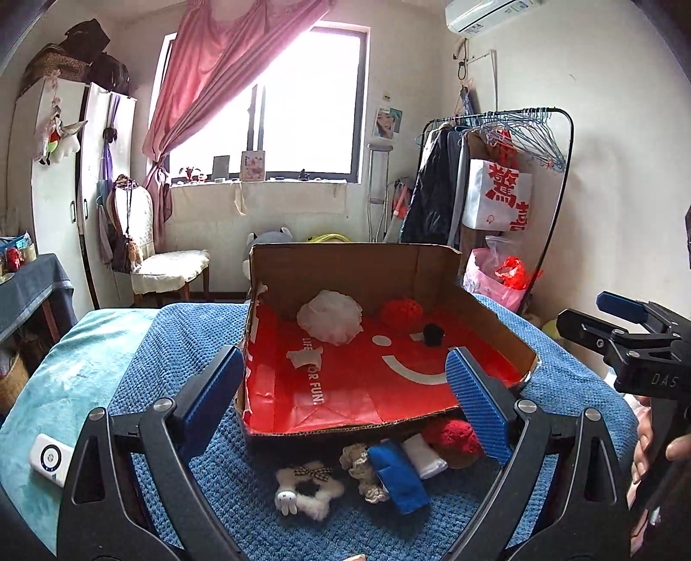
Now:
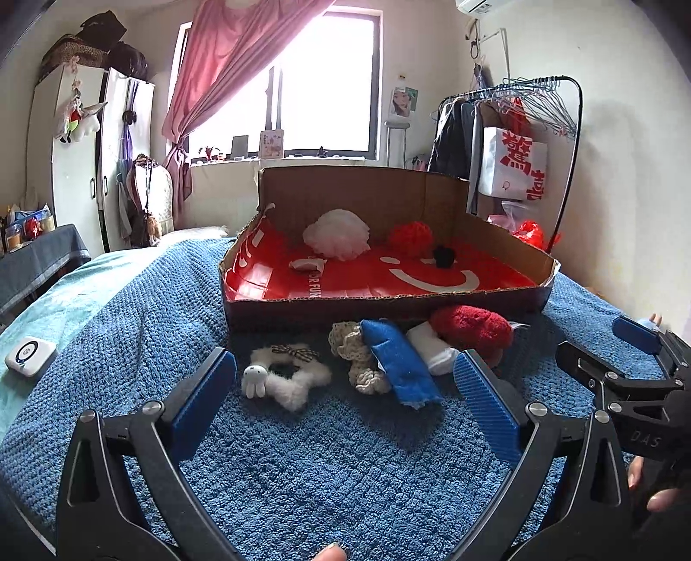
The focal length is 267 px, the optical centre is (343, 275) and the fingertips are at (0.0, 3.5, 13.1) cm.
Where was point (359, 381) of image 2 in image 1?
[367, 496]
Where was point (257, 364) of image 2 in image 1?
[286, 490]
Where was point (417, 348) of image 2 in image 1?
[411, 460]
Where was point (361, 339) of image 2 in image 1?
[367, 463]
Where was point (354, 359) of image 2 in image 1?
[362, 478]
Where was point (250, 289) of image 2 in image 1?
[261, 403]
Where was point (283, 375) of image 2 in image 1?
[307, 494]
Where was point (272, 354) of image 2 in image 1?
[295, 477]
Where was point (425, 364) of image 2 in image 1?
[417, 474]
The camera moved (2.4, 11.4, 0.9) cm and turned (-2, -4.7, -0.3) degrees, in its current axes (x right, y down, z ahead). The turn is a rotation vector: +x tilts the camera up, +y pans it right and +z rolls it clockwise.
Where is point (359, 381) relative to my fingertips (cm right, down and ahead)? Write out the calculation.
Same point in image 1: (367, 496)
Lens distortion: too large to triangulate
Estimated depth ~ 16.6 cm
Right of the camera ~ 1.1 cm
Down from the camera ~ 7.0 cm
Offset = (right, down, depth) - fingertips = (1.1, 7.0, 16.6) - (0.0, 3.5, 13.1) = (1.1, 3.5, 3.5) cm
Between the fingers? no
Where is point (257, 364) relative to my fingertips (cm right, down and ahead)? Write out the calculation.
Same point in image 1: (286, 490)
Lens distortion: too large to triangulate
Estimated depth ~ 17.1 cm
Right of the camera ~ -6.0 cm
Down from the camera ~ 6.2 cm
Offset = (right, down, depth) - fingertips = (-6.0, 6.2, 17.1) - (0.0, 3.5, 13.1) = (-6.0, 2.7, 4.0) cm
Between the fingers? no
